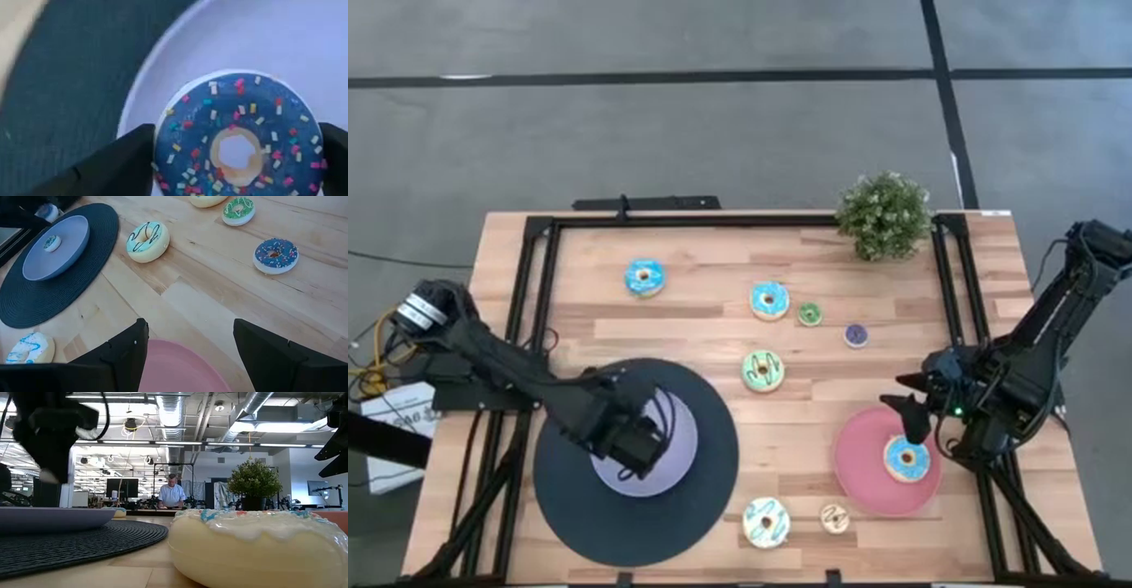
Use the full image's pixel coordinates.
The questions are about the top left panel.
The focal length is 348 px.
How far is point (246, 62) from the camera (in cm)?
17.5
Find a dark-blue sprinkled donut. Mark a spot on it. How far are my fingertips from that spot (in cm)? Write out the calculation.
Where the fingertips would meet: pixel (237, 141), depth ≈ 11.0 cm
Dark-blue sprinkled donut: pixel (237, 156), depth ≈ 9.6 cm
Ahead = object depth - fingertip depth = 9.6 - 11.0 = -1.4 cm
Right of the fingertips ≈ -0.1 cm
Down from the fingertips ≈ 0.2 cm
Total distance = sqrt(ahead^2 + right^2 + down^2) = sqrt((-1.4)^2 + (-0.1)^2 + 0.2^2) = 1.4 cm
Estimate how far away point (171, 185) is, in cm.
9.4
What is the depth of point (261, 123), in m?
0.096
